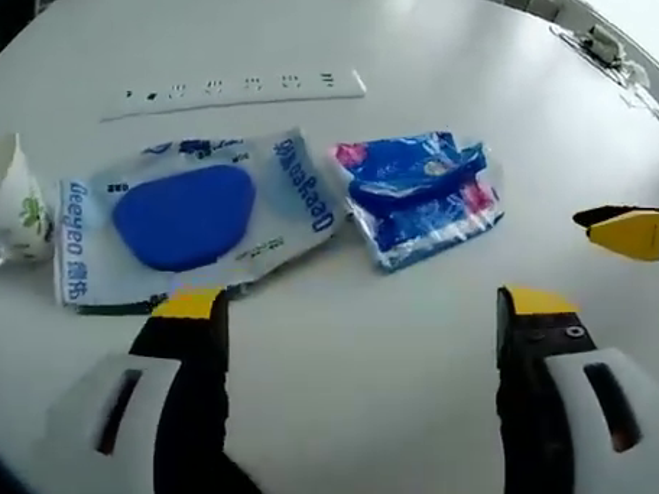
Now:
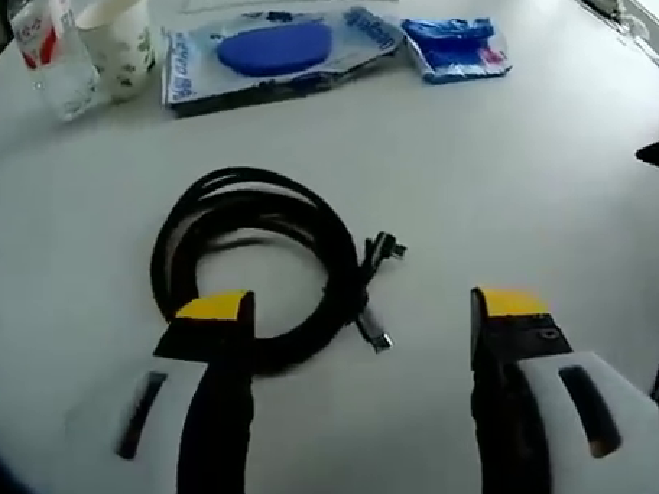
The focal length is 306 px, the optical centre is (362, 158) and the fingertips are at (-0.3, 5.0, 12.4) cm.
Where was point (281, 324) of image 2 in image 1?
out of view
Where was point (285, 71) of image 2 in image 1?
[193, 264]
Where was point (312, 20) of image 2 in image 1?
[234, 160]
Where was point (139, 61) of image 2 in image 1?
[30, 237]
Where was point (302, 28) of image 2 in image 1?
[218, 177]
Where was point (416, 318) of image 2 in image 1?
out of view
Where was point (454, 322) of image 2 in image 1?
out of view
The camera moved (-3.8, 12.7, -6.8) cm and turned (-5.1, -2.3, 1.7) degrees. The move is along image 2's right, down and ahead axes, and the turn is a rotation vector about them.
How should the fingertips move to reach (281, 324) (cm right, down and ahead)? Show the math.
Same point in image 1: out of view, so can't triangulate
Depth by eye ≈ 13.0 cm
Right of the camera ≈ -4.0 cm
Down from the camera ≈ 8.1 cm
Offset = (right, down, depth) - fingertips = (-4.0, 8.1, 13.0) - (-0.3, 5.0, 12.4) = (-3.7, 3.1, 0.6) cm
Between the fingers? no
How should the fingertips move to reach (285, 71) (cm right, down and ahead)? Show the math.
Same point in image 1: (193, 264)
Lens distortion: too large to triangulate
Depth by eye ≈ 23.6 cm
Right of the camera ≈ -6.3 cm
Down from the camera ≈ -7.1 cm
Offset = (right, down, depth) - fingertips = (-6.3, -7.1, 23.6) - (-0.3, 5.0, 12.4) = (-6.0, -12.1, 11.2) cm
Between the fingers? no
